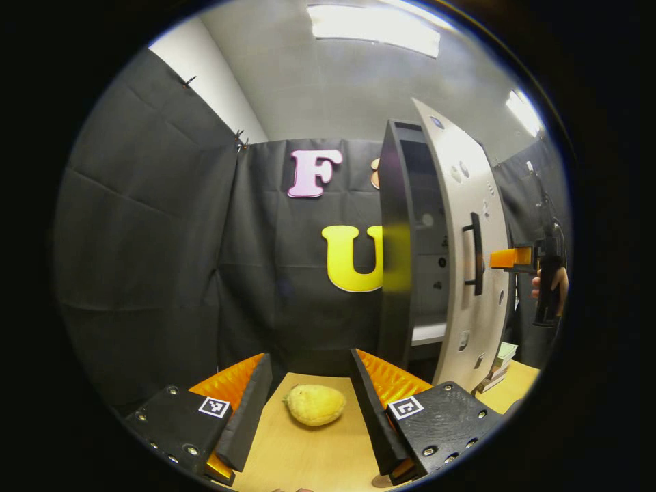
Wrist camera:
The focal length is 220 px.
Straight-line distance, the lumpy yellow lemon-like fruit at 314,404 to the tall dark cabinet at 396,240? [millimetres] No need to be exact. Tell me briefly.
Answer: Close to 555 millimetres.
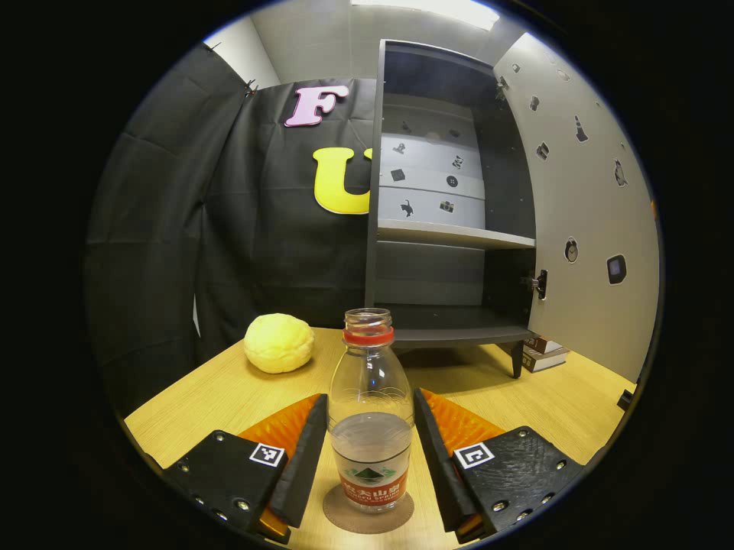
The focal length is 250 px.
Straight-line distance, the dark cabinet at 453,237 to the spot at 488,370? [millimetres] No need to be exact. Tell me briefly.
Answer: Close to 358 millimetres.
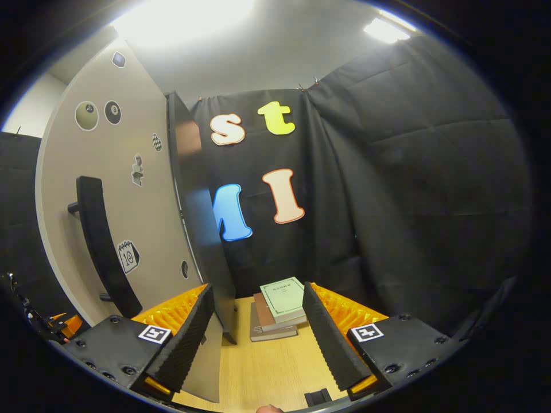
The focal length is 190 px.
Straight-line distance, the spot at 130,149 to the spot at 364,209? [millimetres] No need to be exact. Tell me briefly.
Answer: Close to 832 millimetres.
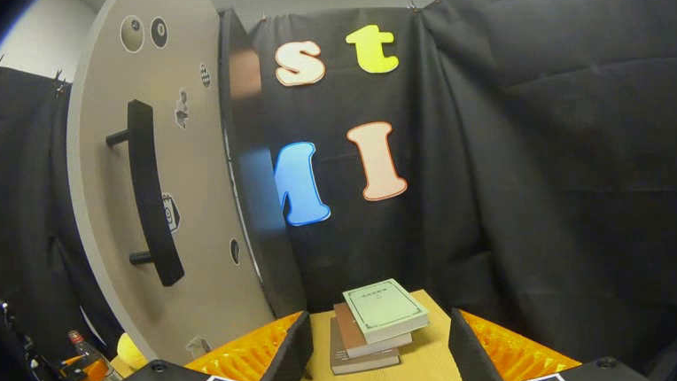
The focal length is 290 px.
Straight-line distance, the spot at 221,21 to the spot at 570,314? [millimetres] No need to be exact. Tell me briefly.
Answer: Close to 1227 millimetres.
